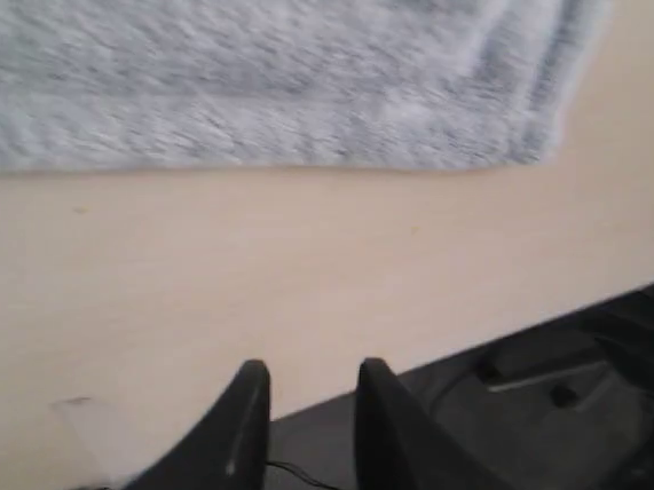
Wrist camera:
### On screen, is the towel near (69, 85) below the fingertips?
nope

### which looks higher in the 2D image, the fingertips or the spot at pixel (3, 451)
the fingertips

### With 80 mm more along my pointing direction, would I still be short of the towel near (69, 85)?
nope

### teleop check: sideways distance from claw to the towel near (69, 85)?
left 64 mm

